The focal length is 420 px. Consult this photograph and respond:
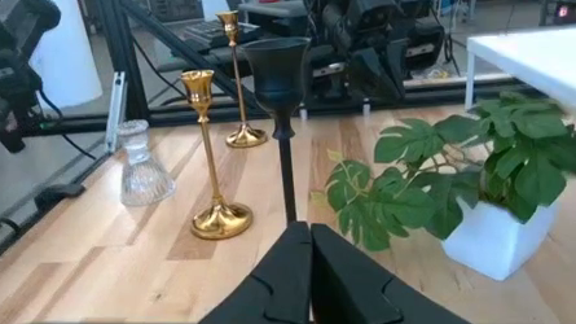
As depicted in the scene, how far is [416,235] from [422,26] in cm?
28.9

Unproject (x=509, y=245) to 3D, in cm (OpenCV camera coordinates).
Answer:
(15.7, 5.9, 30.3)

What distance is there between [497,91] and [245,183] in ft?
1.525

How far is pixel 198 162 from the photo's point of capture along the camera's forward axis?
604 millimetres

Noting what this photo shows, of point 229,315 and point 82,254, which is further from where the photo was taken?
point 82,254

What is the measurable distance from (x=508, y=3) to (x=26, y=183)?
197.80 inches

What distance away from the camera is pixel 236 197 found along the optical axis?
0.496 m

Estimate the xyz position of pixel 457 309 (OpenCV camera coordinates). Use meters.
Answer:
(0.122, 0.106, 0.306)

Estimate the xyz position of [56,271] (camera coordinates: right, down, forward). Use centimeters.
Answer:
(-22.1, 10.4, 39.0)

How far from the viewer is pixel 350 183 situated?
0.375 m

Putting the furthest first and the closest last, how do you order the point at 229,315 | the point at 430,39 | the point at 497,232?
the point at 430,39 > the point at 497,232 > the point at 229,315

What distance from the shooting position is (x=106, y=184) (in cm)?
56.5

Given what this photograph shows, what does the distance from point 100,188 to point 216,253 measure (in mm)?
248

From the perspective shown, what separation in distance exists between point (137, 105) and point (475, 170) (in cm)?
62.2

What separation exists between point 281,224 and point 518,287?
21.4 centimetres

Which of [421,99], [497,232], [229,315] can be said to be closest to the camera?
[229,315]

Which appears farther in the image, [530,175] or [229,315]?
[530,175]

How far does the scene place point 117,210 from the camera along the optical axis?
1.621 ft

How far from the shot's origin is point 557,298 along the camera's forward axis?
30.8 centimetres

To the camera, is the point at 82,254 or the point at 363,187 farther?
the point at 82,254

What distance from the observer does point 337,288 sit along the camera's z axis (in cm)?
7.3

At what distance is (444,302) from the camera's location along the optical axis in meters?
0.314

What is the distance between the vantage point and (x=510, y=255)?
1.012 ft
